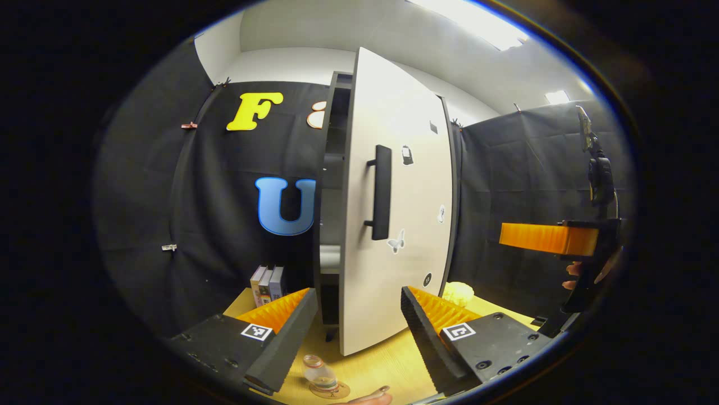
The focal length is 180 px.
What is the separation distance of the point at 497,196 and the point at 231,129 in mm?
1687

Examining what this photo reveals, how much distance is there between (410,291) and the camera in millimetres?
130

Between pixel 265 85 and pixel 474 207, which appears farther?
pixel 474 207

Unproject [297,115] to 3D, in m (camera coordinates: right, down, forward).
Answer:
(-0.320, -0.556, 0.823)

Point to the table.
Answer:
(382,365)

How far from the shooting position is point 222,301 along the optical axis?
0.658 meters

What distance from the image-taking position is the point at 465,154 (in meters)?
1.237

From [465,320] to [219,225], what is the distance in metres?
0.961

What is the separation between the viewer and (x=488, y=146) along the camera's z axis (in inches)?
40.70

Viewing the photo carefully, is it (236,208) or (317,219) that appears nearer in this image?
(317,219)

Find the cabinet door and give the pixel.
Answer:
(393, 224)

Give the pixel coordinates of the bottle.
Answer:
[320, 373]

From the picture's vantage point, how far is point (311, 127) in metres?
0.852

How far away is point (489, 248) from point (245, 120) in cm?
172.8

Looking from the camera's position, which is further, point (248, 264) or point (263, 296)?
point (248, 264)

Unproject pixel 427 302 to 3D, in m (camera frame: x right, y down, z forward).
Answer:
(0.052, 0.081, 0.107)

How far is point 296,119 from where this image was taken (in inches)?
32.33

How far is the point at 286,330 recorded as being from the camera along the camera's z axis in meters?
0.073

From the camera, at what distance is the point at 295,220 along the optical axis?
2.710 ft

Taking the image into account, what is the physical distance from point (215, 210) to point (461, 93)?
8.005ft
